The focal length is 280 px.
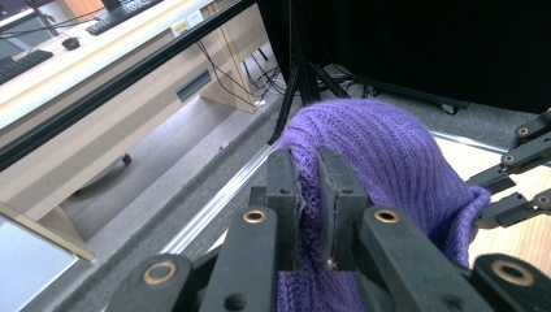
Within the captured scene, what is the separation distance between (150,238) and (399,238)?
140.4 cm

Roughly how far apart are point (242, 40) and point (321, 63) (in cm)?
48.7

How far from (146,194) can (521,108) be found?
1.744 meters

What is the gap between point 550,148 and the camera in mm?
190

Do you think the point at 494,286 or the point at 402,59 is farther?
the point at 402,59

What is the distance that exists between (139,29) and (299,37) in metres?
0.671

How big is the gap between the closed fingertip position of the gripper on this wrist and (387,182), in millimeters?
61

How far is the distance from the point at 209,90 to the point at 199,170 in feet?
2.051

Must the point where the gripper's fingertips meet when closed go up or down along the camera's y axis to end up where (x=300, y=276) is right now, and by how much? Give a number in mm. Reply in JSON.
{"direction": "down", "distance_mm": 33}

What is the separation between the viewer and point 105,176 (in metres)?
1.669

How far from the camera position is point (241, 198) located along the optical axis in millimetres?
1304

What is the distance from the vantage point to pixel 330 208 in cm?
8.5

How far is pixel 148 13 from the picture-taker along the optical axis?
1201mm

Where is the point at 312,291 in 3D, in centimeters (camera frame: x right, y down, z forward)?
(1.3, 4.6, 9.6)

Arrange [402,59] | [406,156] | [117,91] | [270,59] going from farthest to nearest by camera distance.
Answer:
[270,59], [402,59], [117,91], [406,156]

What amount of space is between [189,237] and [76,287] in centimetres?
52.1

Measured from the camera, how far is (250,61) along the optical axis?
2.138 meters

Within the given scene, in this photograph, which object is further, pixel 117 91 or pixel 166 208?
pixel 166 208

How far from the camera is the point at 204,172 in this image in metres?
1.478

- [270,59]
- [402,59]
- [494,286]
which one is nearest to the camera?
[494,286]

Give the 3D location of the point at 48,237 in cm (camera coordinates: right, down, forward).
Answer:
(-91.6, 32.7, 112.8)

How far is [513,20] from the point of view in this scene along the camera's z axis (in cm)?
93.2

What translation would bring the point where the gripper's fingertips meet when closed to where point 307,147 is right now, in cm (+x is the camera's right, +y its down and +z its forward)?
(0.4, -1.1, 0.8)

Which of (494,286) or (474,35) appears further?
(474,35)

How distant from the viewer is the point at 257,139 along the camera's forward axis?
1548 millimetres

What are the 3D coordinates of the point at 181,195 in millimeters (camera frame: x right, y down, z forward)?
(-473, 197, 1412)

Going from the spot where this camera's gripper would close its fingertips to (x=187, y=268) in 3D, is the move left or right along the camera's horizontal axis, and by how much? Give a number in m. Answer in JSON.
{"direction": "left", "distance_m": 0.028}
